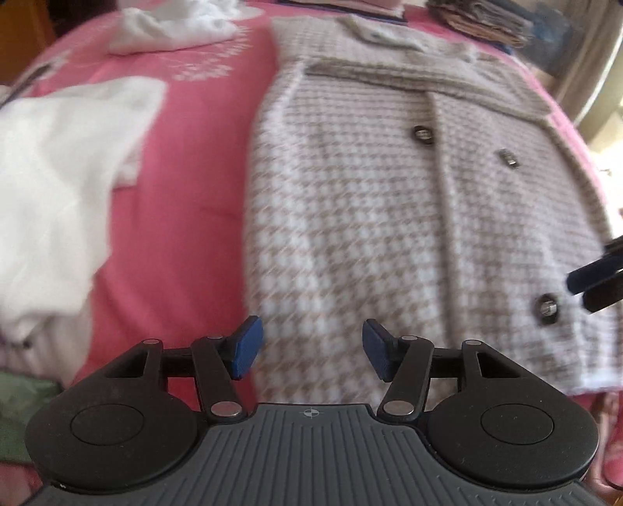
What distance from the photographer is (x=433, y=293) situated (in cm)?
18.3

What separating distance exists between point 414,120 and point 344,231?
6.49 inches

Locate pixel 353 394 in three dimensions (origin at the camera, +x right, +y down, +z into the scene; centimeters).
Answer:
(2.4, 7.9, 15.2)

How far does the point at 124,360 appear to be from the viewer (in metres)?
0.08

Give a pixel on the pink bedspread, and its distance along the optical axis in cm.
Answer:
(195, 195), 20.5 cm

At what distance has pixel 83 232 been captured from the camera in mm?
159

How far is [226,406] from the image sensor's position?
6.2 cm

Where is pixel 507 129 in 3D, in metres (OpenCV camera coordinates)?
(0.242, -0.156, 0.276)

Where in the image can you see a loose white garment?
(58, 175)

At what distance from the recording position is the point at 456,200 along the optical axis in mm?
219

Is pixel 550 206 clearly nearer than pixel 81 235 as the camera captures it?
No

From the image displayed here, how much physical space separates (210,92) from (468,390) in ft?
1.07

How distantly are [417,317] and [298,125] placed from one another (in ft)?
0.60

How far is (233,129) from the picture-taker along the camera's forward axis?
0.24 meters

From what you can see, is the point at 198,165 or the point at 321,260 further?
the point at 198,165

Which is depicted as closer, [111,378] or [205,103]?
[111,378]

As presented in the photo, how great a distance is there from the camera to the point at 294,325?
16.0 centimetres

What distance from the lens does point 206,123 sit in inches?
9.39

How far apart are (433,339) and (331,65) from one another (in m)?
0.28

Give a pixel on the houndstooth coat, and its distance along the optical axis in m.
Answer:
[389, 218], 0.209 m
